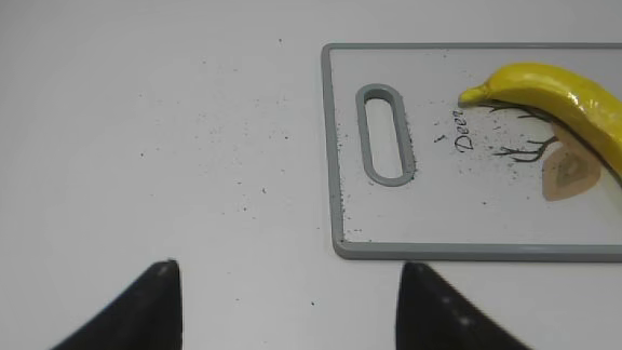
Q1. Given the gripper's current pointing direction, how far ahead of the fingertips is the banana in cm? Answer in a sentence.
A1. In the gripper's forward direction, the gap from the tips to the banana measures 32.1 cm.

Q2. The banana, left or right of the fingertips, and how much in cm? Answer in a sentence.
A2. The off-center distance of the banana from the gripper centerline is 21.5 cm right.

